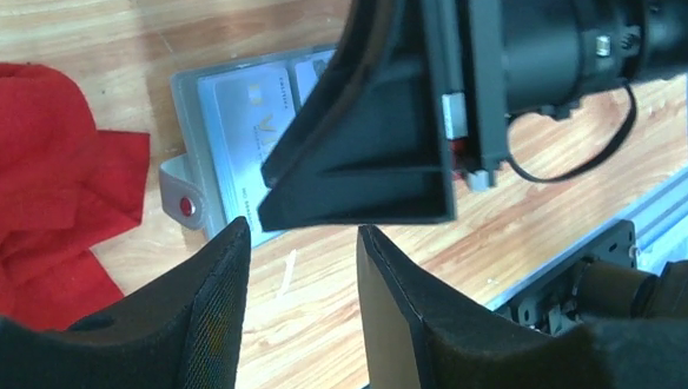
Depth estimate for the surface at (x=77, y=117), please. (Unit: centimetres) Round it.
22 centimetres, roughly.
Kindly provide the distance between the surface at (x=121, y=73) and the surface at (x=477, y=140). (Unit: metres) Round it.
It comes to 0.18 metres.
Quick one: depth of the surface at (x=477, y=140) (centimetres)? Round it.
Estimated at 19 centimetres.
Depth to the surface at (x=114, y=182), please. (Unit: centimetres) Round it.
Approximately 25 centimetres.
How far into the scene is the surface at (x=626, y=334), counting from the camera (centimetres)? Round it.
I'd say 4 centimetres.
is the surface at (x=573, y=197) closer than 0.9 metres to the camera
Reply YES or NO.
YES.
